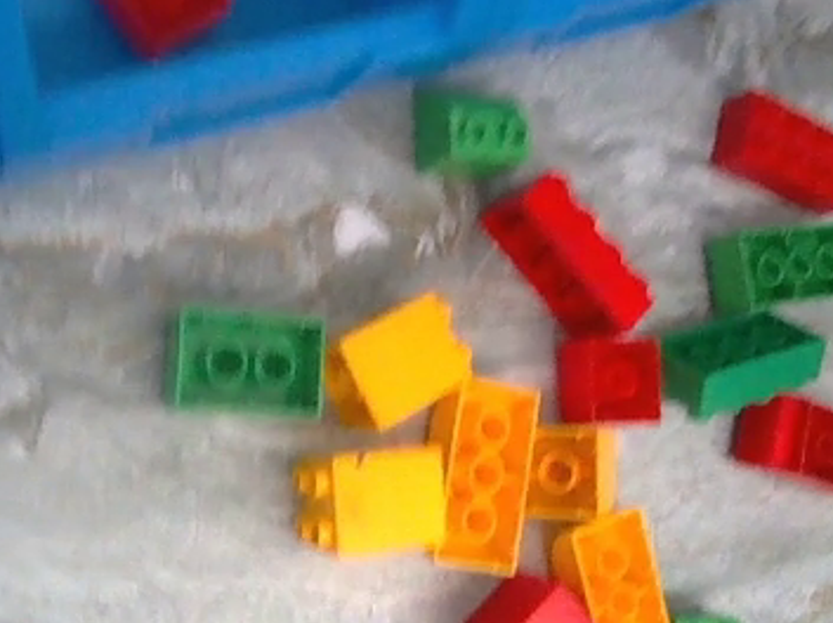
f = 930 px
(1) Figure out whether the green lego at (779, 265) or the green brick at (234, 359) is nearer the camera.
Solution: The green brick
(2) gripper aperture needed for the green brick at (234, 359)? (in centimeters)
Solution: 3.2 cm
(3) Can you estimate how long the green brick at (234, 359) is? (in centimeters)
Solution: 5.1 cm
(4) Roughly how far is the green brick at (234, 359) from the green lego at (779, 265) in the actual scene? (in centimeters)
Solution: 23.2 cm
